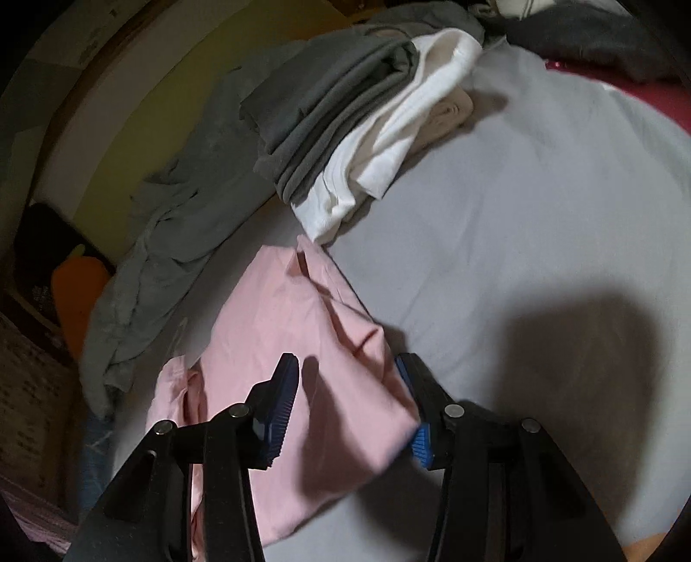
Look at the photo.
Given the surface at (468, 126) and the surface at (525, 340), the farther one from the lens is the surface at (468, 126).
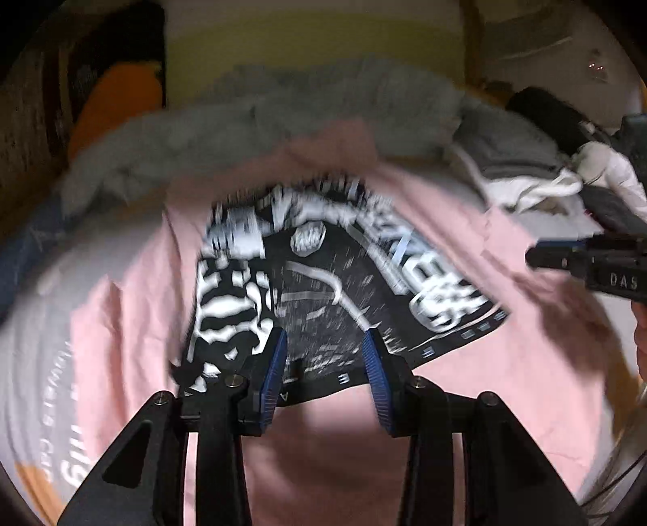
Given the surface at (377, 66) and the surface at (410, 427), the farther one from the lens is the surface at (377, 66).
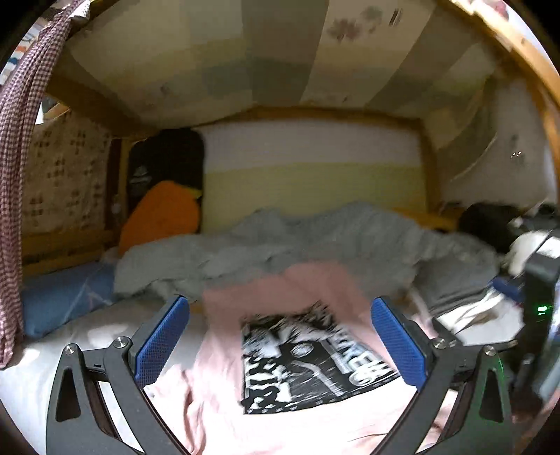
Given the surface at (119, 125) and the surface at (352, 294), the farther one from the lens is the surface at (119, 125).
